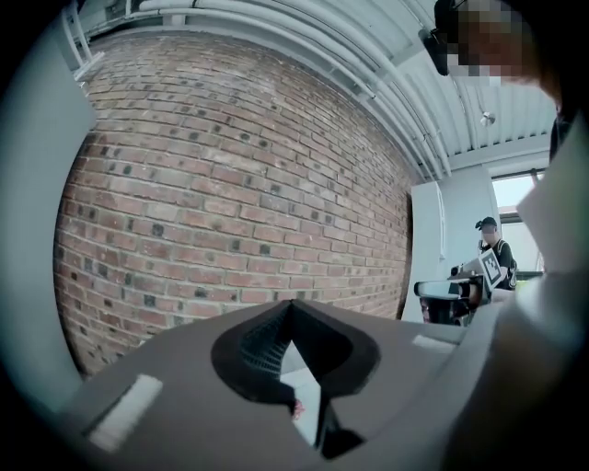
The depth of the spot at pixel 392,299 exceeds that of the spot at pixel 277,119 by 17 inches.
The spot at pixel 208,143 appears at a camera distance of 16 inches.
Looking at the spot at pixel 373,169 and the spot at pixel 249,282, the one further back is the spot at pixel 373,169.
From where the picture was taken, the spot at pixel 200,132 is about 15 inches away.
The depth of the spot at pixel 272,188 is 20 inches.
